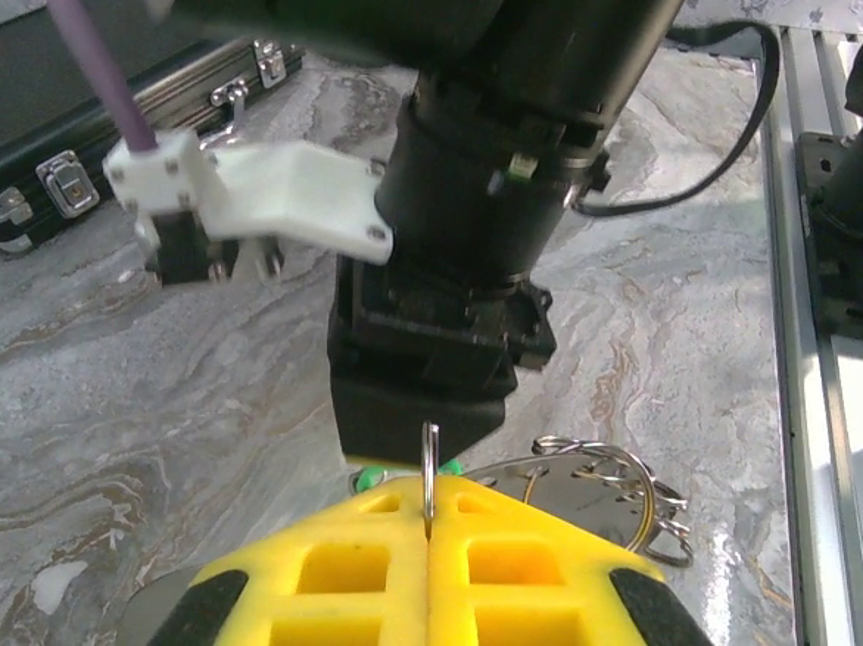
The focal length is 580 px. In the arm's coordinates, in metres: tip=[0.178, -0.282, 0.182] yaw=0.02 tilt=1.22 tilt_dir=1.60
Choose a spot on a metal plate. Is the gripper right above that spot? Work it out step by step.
Metal plate: at (572, 499)
Spot straight below the gripper: below the picture
Offset right in the picture ≈ 0.062 m
Offset up in the picture ≈ 0.076 m
Picture right, in the arm's axes = (cos(yaw), sin(yaw)) = (cos(0.02), sin(0.02)) = (1.000, 0.020)
Picture up, in the arm's axes = (-sin(yaw), cos(yaw)) = (-0.020, 1.000)
Move = offset right × picture right + offset up × picture up = 0.062 × (1.000, 0.020) + 0.076 × (-0.020, 1.000) = (0.060, 0.077) m
Target = tip + move = (0.178, -0.282) + (0.060, 0.077) = (0.238, -0.205) m
Distance to move = √(0.060² + 0.077²) = 0.098 m
Lined up (within 0.02 m)? 0.098 ≥ 0.02, so no
